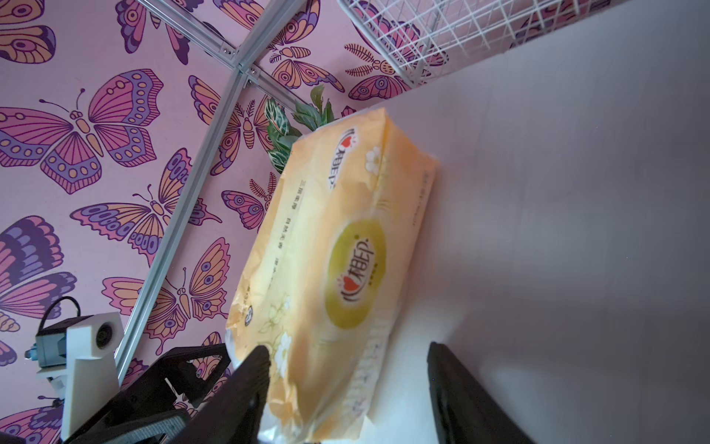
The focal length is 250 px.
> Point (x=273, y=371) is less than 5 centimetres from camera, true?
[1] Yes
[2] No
2
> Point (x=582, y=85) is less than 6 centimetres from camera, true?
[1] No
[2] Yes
1
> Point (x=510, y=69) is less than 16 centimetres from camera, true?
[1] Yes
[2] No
1
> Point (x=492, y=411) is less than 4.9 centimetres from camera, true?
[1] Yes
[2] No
2
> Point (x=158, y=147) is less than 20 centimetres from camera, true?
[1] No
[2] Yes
1
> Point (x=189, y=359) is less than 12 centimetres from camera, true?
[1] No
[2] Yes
1
